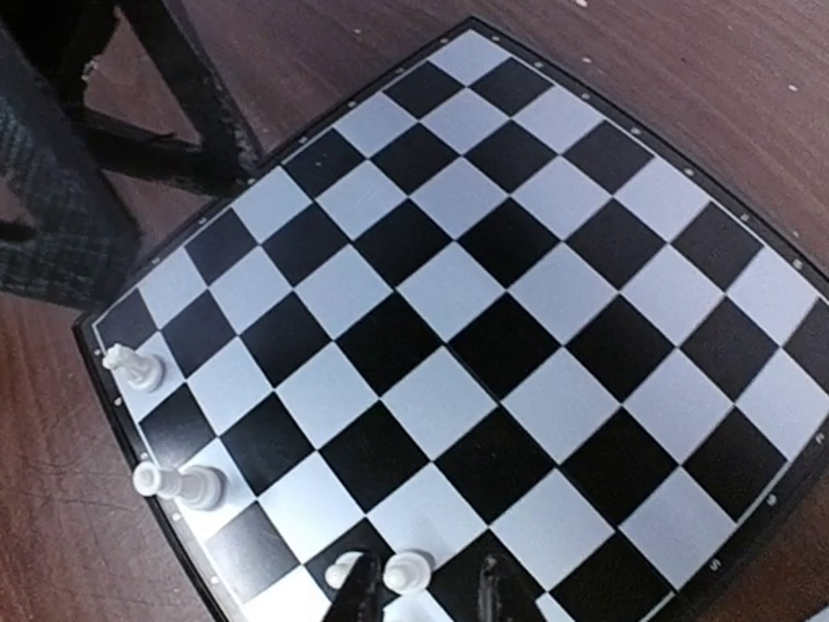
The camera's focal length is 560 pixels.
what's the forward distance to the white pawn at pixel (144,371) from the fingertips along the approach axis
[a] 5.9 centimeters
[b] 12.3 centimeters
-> [b] 12.3 centimeters
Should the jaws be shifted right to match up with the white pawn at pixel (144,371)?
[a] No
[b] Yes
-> [a] No
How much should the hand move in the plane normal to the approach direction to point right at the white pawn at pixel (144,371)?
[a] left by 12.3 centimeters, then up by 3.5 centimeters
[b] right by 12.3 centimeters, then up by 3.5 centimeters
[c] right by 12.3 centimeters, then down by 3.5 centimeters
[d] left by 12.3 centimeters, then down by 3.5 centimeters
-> [d] left by 12.3 centimeters, then down by 3.5 centimeters
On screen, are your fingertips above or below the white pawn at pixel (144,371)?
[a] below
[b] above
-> [a] below
